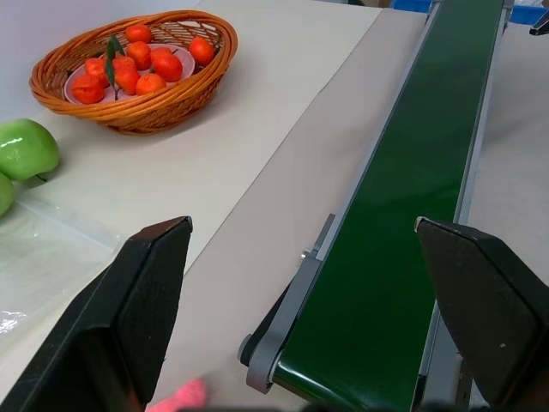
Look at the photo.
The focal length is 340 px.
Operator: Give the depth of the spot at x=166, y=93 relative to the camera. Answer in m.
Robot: 0.378
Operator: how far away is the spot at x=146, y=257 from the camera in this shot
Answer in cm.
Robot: 7.0
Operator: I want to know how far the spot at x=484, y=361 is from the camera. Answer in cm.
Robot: 7.2
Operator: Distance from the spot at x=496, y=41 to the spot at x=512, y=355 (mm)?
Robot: 484
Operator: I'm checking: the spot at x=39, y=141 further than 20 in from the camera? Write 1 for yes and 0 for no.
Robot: 0
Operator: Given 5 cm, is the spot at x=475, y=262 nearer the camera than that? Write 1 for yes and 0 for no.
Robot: 0
